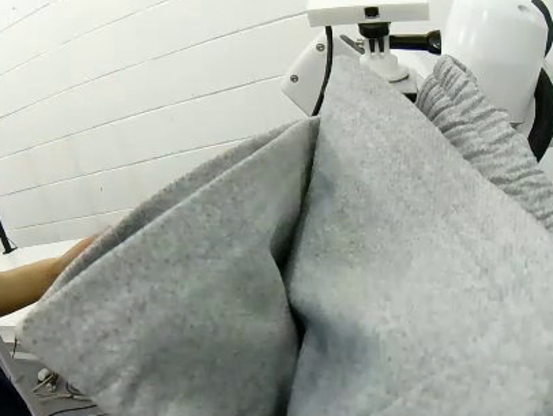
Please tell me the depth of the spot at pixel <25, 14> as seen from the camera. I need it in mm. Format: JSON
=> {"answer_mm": 1831}
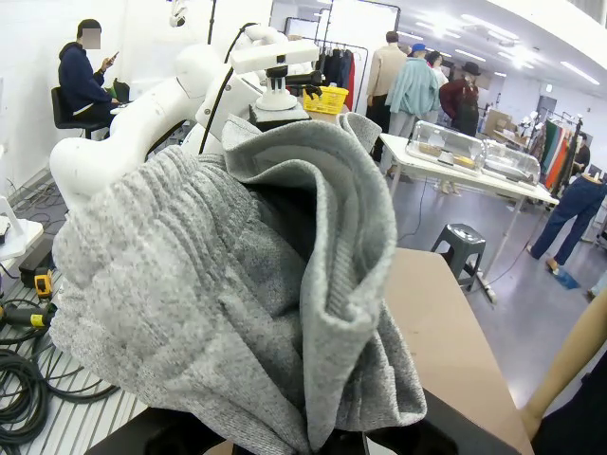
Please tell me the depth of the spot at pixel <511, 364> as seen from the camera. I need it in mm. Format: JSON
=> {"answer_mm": 1721}
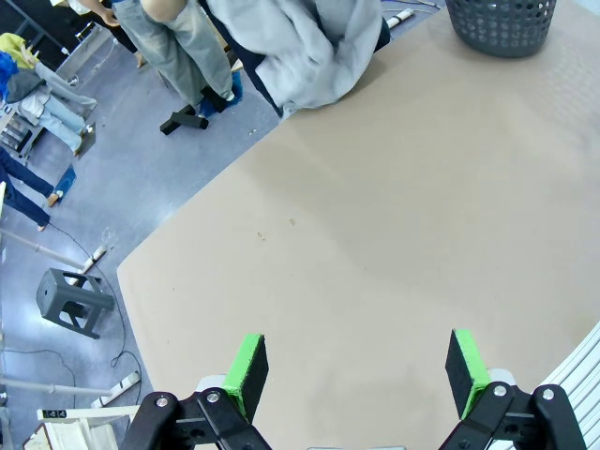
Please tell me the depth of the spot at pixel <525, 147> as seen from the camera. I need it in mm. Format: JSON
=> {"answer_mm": 410}
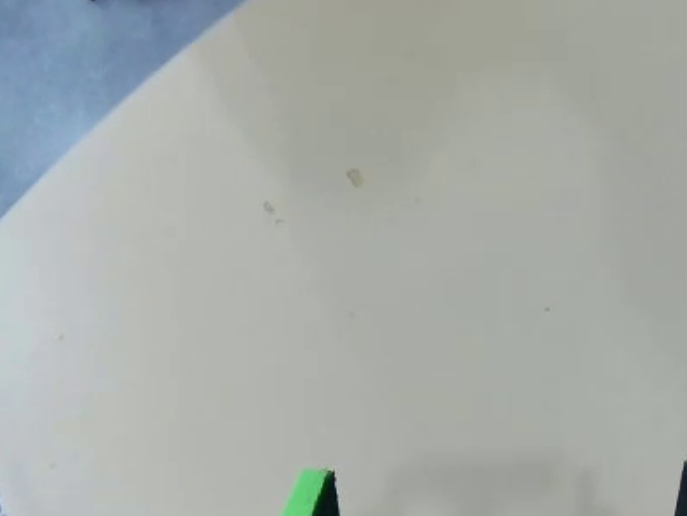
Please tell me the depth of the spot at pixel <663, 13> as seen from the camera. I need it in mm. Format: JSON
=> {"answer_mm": 323}
